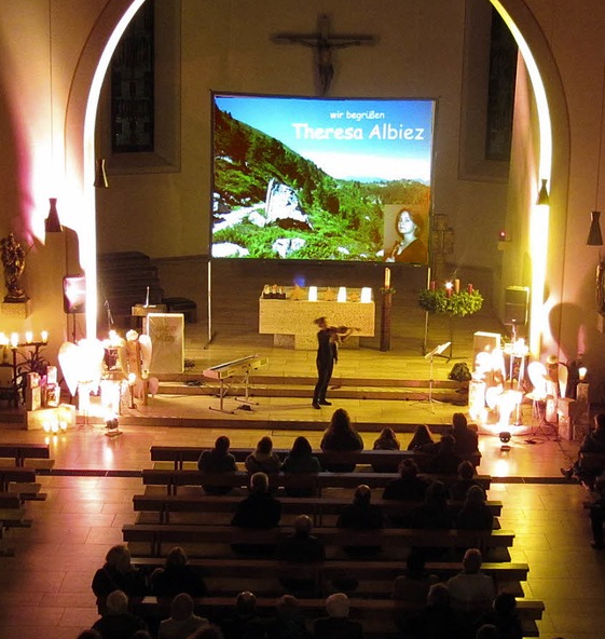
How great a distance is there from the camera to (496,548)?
10.7 meters

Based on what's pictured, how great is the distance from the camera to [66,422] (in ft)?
48.2

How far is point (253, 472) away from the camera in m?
11.5

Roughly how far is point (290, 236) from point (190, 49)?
5021 mm

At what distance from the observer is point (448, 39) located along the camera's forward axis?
21667 millimetres

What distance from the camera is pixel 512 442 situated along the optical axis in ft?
47.6

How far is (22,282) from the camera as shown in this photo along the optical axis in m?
15.3

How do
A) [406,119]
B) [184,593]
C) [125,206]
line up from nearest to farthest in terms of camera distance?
[184,593], [406,119], [125,206]

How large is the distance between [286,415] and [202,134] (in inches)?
341

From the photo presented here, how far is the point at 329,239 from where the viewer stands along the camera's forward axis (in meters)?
18.7

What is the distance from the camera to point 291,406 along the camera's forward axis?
50.8ft

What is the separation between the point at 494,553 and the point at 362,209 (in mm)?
8796

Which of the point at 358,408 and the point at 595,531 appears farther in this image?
the point at 358,408

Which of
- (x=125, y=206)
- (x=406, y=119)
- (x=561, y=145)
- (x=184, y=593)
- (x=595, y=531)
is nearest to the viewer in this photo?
(x=184, y=593)

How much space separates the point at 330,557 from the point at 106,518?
8.67ft

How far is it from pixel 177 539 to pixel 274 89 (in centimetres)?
1288

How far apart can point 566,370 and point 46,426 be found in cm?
614

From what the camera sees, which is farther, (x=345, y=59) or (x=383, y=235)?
(x=345, y=59)

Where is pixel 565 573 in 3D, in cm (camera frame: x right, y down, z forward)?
(232, 224, 1105)

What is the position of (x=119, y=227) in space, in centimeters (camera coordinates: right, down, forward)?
(-316, -159, 2165)

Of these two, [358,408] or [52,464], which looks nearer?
[52,464]

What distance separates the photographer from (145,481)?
1191cm

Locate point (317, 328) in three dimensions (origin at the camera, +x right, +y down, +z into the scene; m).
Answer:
(0.21, 0.13, 17.31)
